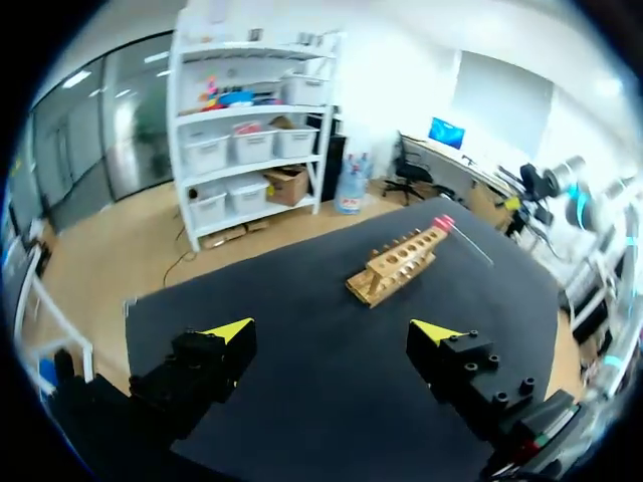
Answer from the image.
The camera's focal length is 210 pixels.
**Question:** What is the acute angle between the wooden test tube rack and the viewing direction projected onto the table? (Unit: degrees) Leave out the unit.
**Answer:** 49

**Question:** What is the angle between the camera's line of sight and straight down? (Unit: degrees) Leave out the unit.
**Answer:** 52

